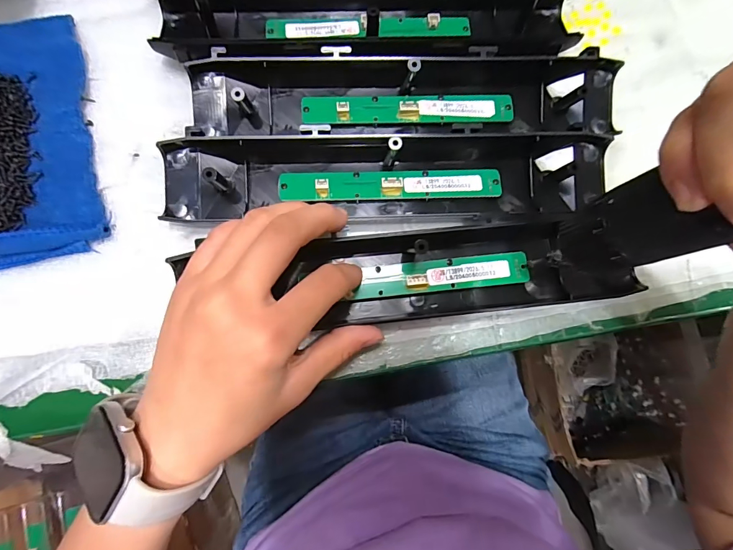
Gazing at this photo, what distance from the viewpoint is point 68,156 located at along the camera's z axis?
0.794 feet

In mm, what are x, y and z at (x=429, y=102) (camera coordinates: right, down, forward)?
(41, -113, 256)

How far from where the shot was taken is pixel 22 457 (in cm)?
22.9

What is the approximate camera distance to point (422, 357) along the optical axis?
0.240 meters

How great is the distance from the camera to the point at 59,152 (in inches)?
9.51

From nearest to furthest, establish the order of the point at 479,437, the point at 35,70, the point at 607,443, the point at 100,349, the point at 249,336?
the point at 249,336 → the point at 100,349 → the point at 35,70 → the point at 479,437 → the point at 607,443

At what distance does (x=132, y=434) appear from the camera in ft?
0.579

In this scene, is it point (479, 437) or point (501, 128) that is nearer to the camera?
point (501, 128)

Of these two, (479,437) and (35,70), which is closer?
(35,70)

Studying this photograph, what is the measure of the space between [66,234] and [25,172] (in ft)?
0.161

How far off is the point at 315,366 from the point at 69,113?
223 mm

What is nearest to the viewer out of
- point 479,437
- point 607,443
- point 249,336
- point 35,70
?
point 249,336

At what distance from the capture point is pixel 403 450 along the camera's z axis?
1.202ft

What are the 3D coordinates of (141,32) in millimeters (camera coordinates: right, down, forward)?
(-152, -164, 264)

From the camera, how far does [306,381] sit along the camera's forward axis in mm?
201

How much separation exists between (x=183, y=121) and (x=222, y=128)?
0.103 ft

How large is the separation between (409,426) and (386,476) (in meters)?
0.076

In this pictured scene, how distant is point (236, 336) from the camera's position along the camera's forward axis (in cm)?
16.3

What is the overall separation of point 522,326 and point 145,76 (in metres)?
0.296

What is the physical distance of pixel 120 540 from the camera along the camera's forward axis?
0.620 feet

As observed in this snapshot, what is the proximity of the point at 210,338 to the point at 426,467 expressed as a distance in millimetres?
261

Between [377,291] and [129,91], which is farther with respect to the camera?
[129,91]

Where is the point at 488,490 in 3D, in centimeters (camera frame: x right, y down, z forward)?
(10.6, 18.6, 33.7)
